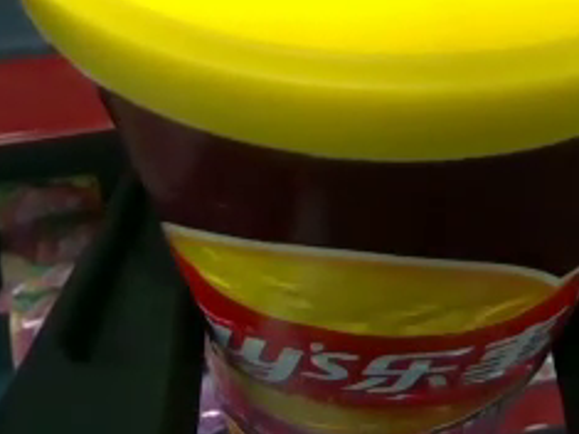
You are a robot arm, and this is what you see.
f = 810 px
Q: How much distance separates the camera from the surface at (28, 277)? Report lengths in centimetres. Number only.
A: 78.3
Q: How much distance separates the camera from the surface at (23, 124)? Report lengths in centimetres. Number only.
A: 36.9
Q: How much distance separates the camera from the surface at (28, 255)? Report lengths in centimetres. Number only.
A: 81.5
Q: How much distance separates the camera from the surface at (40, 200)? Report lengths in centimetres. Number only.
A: 84.2
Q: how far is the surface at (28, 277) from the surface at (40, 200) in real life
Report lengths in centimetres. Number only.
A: 9.6
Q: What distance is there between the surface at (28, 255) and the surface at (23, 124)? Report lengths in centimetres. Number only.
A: 47.4
